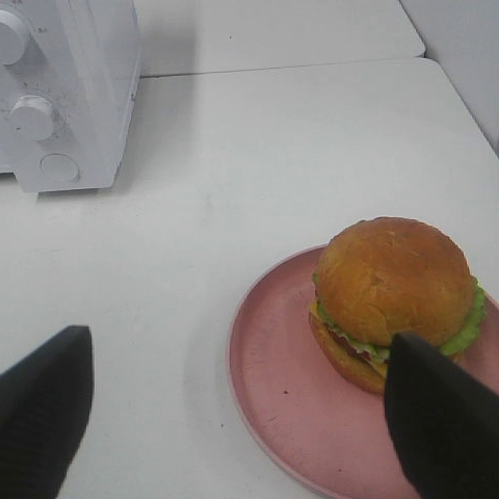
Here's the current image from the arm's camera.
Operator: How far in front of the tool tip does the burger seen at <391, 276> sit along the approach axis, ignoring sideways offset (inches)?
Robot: Counting only the direction the gripper points, the burger seen at <391, 276> is ahead of the jaw tips by 7.4 in.
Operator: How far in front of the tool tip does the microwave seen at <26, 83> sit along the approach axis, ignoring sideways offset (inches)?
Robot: Counting only the direction the gripper points, the microwave seen at <26, 83> is ahead of the jaw tips by 13.8 in.
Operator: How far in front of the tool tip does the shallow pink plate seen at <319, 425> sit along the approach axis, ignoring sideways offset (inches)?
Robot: Counting only the direction the gripper points, the shallow pink plate seen at <319, 425> is ahead of the jaw tips by 7.2 in.
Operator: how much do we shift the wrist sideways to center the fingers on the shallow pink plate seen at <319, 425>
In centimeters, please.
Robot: The off-center distance of the shallow pink plate seen at <319, 425> from the gripper centerline is 5.5 cm right.
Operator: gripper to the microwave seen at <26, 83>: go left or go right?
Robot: In the photo, the microwave seen at <26, 83> is found to the left of the gripper.
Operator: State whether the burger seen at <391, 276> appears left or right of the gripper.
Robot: Relative to the end effector, the burger seen at <391, 276> falls on the right.
